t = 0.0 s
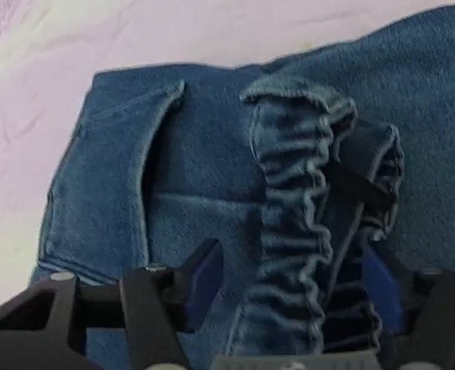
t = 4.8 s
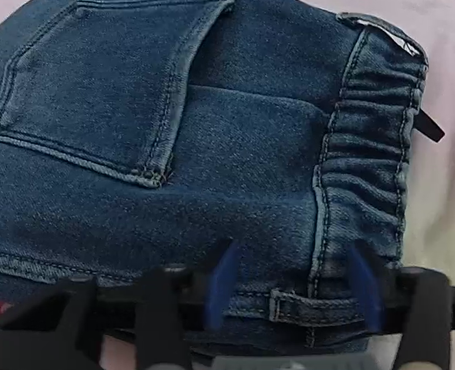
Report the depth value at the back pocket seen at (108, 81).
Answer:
~22.4 centimeters
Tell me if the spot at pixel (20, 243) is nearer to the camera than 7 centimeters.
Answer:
no
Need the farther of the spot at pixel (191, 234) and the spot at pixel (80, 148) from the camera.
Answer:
the spot at pixel (80, 148)
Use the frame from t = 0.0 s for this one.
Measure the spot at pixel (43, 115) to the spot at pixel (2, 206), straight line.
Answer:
~13.5 centimeters
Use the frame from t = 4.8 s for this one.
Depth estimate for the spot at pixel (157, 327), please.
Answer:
~7.7 centimeters
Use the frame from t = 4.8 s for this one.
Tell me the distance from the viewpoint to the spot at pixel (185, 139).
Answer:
~19.6 centimeters
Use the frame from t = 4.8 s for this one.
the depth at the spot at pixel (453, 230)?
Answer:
~20.6 centimeters
